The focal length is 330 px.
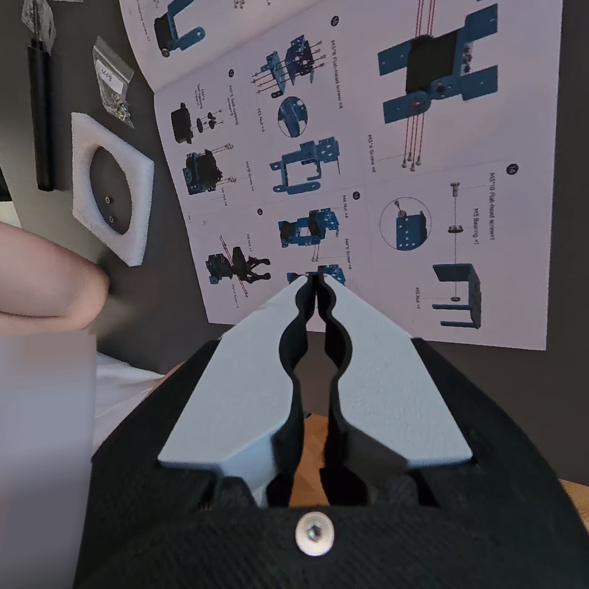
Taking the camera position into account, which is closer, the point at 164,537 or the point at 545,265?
the point at 164,537

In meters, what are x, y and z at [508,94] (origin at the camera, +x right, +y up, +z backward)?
(0.105, 0.096, -0.155)

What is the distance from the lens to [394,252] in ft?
0.694

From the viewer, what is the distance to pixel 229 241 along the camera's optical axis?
0.296m

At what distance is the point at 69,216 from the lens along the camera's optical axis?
1.491 ft

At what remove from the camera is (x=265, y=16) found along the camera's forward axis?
218 mm

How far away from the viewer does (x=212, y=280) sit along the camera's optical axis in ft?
1.067

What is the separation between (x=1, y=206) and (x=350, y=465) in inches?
103.32

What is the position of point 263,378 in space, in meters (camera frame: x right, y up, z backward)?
(-0.007, -0.022, -0.083)

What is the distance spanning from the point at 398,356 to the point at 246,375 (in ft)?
0.134

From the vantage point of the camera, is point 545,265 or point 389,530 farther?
point 545,265

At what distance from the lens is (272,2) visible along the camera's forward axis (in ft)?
0.693

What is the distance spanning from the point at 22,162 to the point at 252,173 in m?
0.416

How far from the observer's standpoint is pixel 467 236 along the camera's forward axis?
0.183 metres

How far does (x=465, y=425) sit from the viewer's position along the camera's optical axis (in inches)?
2.64

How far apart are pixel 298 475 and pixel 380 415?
1535 millimetres

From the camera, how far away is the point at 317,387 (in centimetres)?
28.3

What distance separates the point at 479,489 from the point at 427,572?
0.065 feet

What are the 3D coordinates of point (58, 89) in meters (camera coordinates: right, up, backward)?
(-0.250, 0.218, -0.386)

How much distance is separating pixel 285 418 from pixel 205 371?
26 mm
